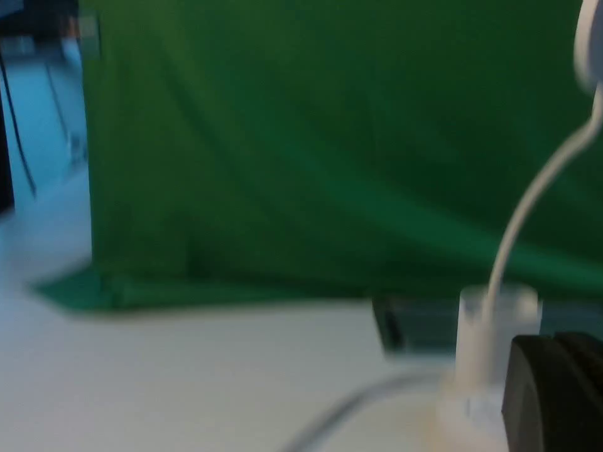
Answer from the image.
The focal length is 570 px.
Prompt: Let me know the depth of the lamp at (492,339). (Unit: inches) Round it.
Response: 18 in

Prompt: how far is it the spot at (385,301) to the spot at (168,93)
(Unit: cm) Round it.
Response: 33 cm

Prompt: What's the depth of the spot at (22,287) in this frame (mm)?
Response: 671 mm

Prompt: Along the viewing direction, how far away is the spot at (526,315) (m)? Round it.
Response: 0.45 m

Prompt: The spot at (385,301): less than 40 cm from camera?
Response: no

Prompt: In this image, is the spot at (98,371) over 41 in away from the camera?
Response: no

